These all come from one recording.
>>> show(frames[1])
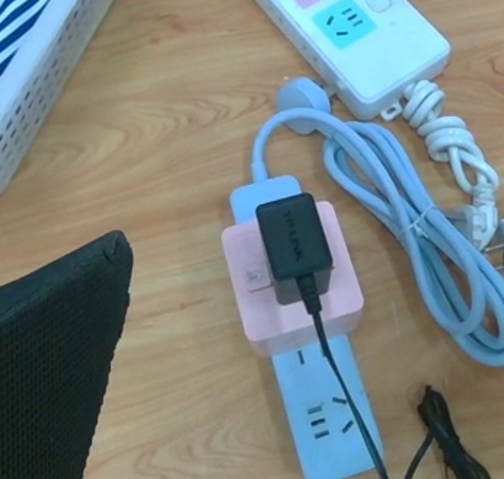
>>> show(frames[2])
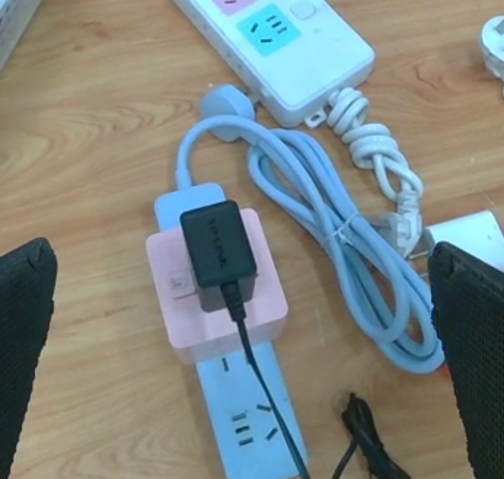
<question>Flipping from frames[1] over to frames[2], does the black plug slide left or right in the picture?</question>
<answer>left</answer>
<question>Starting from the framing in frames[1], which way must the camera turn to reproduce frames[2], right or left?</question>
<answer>right</answer>
